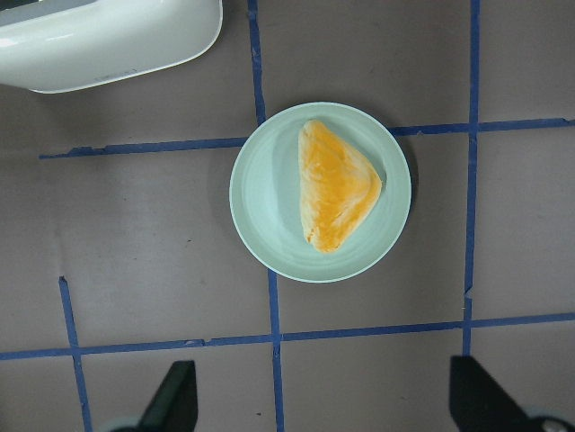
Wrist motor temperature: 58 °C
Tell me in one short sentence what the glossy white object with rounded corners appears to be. It appears to be a white container or dish, only partly in view.
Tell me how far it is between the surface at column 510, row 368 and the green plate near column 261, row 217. 36.8 centimeters
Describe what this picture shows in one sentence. A pale green round plate holding a folded orange and white item sits on a grey surface marked with blue lines, with part of a white container at the top left and dark gripper fingers at the bottom.
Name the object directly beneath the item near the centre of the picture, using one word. Plate
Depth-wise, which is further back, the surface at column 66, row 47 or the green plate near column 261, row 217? The green plate near column 261, row 217
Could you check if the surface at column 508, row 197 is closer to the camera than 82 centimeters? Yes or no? Yes
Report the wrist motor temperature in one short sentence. The wrist motor temperature is 58 °C.
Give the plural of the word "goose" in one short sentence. The plural of "goose" is "geese".
